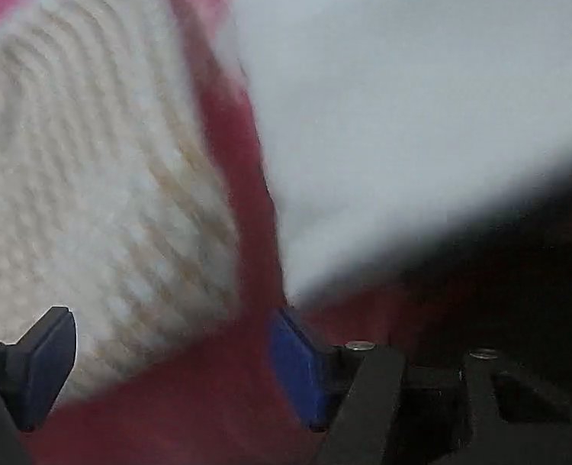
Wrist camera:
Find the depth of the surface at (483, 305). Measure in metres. 0.165m.
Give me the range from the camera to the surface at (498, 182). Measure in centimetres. 14.8cm.
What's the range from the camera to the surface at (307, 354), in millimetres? 103mm.
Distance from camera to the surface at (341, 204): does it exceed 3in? Yes.
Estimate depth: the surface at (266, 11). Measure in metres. 0.226m.
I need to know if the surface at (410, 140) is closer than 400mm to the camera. Yes.
